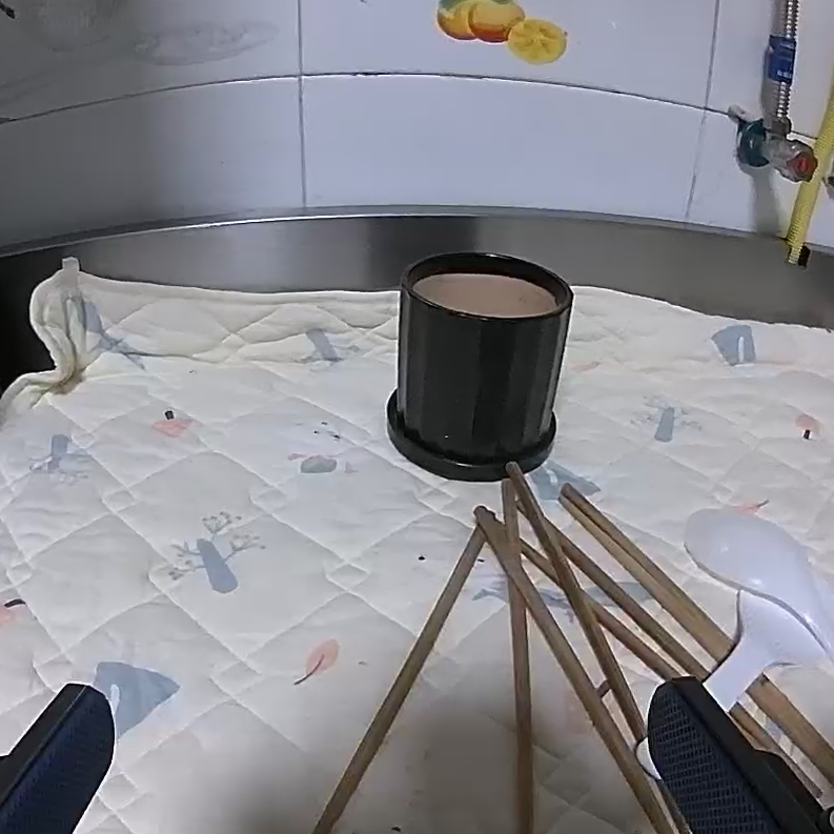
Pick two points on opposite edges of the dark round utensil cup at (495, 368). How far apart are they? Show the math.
Physical size: about 9.6 cm
Endpoints: (398, 358), (559, 376)
Size in the image = sqrt((559 - 398)^2 + (376 - 358)^2) = 162 px
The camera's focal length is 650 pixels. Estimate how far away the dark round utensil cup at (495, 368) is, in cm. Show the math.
Distance = focal length * physical size / size in the image = 650 * 9.6 / 162 = 38.5 cm
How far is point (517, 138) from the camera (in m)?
0.44
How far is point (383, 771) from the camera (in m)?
0.26
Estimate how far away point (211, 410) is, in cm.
45.0
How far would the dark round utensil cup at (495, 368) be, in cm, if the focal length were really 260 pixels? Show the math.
Distance = focal length * physical size / size in the image = 260 * 9.6 / 162 = 15.4 cm
